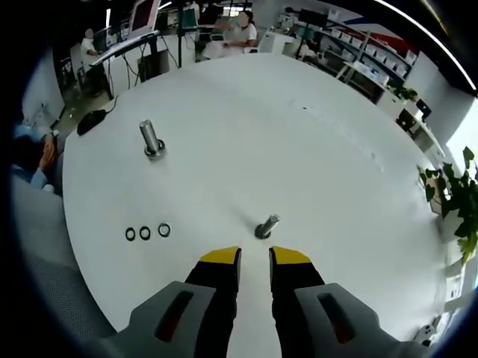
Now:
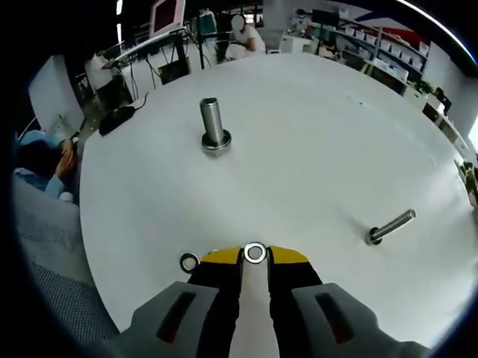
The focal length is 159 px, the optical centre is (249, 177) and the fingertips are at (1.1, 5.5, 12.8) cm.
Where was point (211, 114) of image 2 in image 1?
[147, 132]
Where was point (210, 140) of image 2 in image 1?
[149, 149]
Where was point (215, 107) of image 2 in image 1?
[150, 127]
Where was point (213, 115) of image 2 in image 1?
[148, 133]
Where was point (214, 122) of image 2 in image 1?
[150, 137]
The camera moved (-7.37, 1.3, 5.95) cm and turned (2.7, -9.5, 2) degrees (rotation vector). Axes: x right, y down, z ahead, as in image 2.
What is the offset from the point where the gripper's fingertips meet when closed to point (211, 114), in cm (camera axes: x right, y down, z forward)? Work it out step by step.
Match in image 1: (147, 132)
Lens distortion: too large to triangulate
Depth by eye ≈ 14.4 cm
Right of the camera ≈ -3.7 cm
Down from the camera ≈ -6.2 cm
Offset = (right, down, depth) − fingertips = (-3.7, -6.2, 14.4) − (1.1, 5.5, 12.8) = (-4.8, -11.7, 1.6) cm
Is that point where the fingertips would close? no
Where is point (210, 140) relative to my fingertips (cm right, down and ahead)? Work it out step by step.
Match in image 1: (149, 149)
Lens distortion: too large to triangulate
Depth by eye ≈ 17.3 cm
Right of the camera ≈ -4.5 cm
Down from the camera ≈ -4.2 cm
Offset = (right, down, depth) − fingertips = (-4.5, -4.2, 17.3) − (1.1, 5.5, 12.8) = (-5.6, -9.7, 4.5) cm
Is that point where the fingertips would close? no
